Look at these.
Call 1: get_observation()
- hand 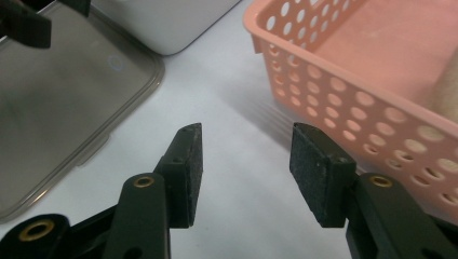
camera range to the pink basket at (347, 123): 5.7 inches
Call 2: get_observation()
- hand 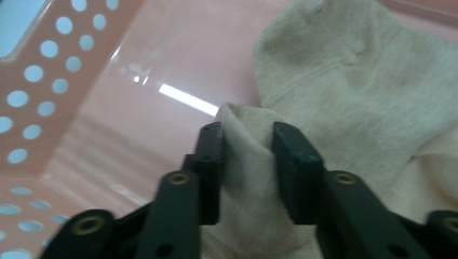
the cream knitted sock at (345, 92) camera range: 4.1 inches
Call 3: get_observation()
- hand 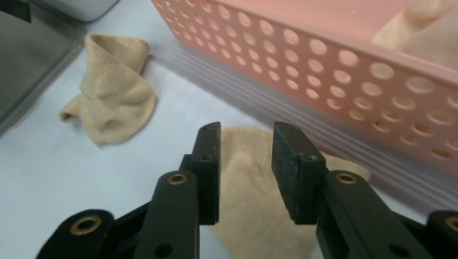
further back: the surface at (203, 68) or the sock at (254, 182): The surface at (203, 68)
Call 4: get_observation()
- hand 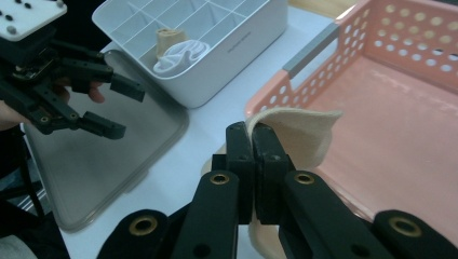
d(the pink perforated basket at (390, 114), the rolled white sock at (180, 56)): 10.3 inches
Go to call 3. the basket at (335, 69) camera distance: 4.7 inches
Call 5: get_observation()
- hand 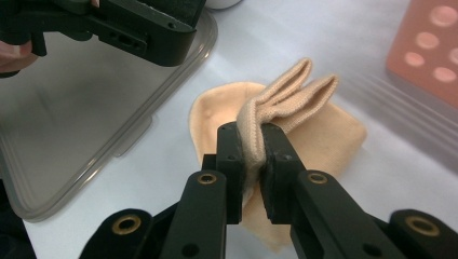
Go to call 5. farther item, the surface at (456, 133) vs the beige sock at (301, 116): The surface at (456, 133)
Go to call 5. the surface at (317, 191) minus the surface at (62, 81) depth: -6.9 inches
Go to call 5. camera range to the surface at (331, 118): 4.0 inches
